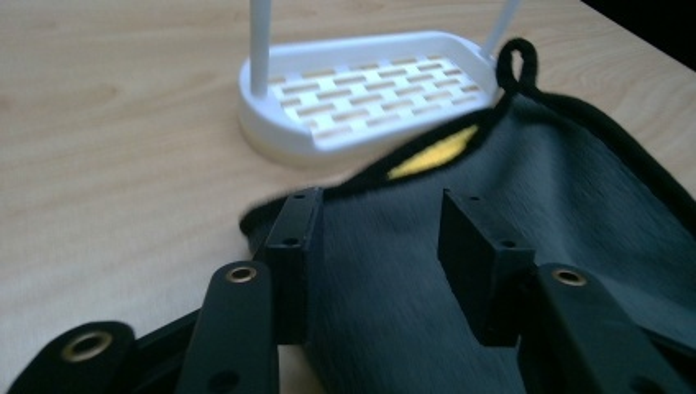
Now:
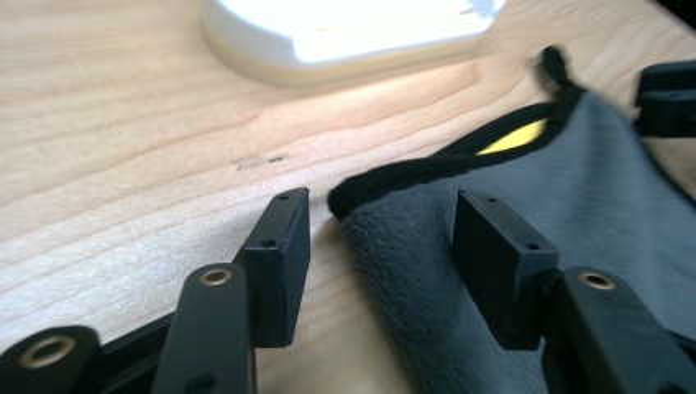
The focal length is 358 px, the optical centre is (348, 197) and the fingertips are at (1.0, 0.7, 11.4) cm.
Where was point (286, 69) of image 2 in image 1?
[307, 157]
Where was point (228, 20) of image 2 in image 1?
[259, 121]
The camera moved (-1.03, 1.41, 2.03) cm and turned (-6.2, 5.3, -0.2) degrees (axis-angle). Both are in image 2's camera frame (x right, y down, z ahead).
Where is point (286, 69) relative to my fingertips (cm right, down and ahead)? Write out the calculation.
In image 1: (307, 157)
Lens distortion: small
Without the rotation = (307, 157) rotated by (6.2, -5.3, 0.2) degrees = (272, 116)
Parallax in y = 116 - 69 = 47 px
Pixels from centre = 116 - 197 = -81 px
Depth = (focal length · move down - pixels from centre · move ahead) / parallax = (358 · 1.41 - (-81) · 2.03) / 47 = (504.78 - (-164.43)) / 47 = 669.21 / 47 = 14.2 cm
Right of the camera = (x - centre x) · depth / focal length = (286 - 348) · 14.2 / 358 = -2.5 cm
Down from the camera = (y - centre y) · depth / focal length = (69 - 197) · 14.2 / 358 = -5.1 cm
Offset = (right, down, depth) - fingertips = (-2.5, -5.1, 14.2) - (1.0, 0.7, 11.4) = (-3.5, -5.8, 2.8) cm
Would the fingertips close on that exact spot? no
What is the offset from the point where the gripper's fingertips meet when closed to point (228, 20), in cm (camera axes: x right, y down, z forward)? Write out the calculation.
In image 1: (259, 121)
Lens distortion: small
Without the rotation = (259, 121) rotated by (6.2, -5.3, 0.2) degrees = (220, 76)
Parallax in y = 76 - 20 = 56 px
Pixels from centre = 76 - 197 = -121 px
Depth = (focal length · move down - pixels from centre · move ahead) / parallax = (358 · 1.41 - (-121) · 2.03) / 56 = (504.78 - (-245.63)) / 56 = 750.41 / 56 = 13.4 cm
Right of the camera = (x - centre x) · depth / focal length = (228 - 348) · 13.4 / 358 = -4.5 cm
Down from the camera = (y - centre y) · depth / focal length = (20 - 197) · 13.4 / 358 = -6.6 cm
Offset = (right, down, depth) - fingertips = (-4.5, -6.6, 13.4) - (1.0, 0.7, 11.4) = (-5.5, -7.3, 2.0) cm
Would the fingertips close on that exact spot? no
